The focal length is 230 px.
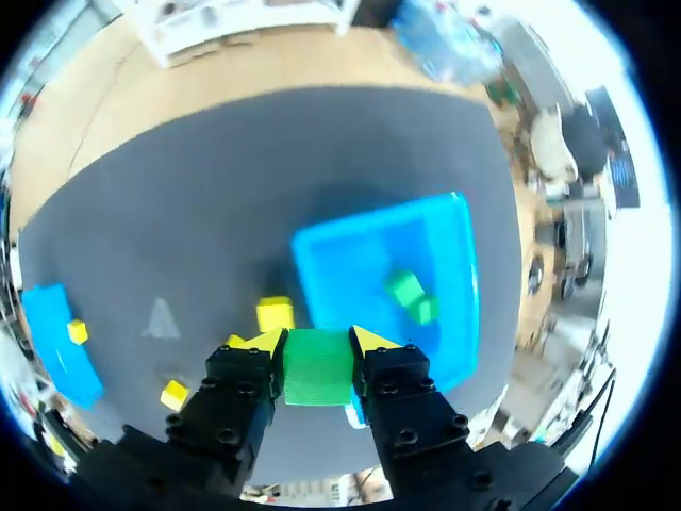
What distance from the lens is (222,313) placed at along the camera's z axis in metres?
0.231

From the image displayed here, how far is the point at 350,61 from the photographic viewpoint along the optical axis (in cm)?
94.6

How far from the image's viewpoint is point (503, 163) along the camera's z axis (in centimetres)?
27.5

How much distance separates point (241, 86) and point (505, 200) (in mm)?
1203

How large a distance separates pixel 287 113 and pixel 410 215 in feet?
0.600

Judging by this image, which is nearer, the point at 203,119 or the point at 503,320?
the point at 203,119

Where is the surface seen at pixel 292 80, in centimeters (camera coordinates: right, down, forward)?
(-18.1, -86.7, 91.3)

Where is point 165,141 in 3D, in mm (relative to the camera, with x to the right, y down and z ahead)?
(-205, -137, 207)

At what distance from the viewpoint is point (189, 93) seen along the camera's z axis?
2.664 feet

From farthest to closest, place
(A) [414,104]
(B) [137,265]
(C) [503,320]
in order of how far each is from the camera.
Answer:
(C) [503,320]
(A) [414,104]
(B) [137,265]

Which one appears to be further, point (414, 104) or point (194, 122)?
point (414, 104)

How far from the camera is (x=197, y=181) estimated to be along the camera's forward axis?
0.716 feet

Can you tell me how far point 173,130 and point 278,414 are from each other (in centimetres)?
40.7

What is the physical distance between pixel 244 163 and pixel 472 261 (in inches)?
10.50

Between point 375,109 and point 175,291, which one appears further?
point 375,109

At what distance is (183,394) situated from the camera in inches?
8.42

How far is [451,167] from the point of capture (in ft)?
0.855

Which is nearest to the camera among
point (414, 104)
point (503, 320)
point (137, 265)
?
point (137, 265)

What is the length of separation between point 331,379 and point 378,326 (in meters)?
0.178

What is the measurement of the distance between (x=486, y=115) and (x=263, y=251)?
0.426 m

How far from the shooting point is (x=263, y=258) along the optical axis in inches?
9.26

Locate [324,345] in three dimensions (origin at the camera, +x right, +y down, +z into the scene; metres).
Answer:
(-0.001, 0.045, 0.097)

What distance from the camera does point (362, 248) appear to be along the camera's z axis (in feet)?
0.795
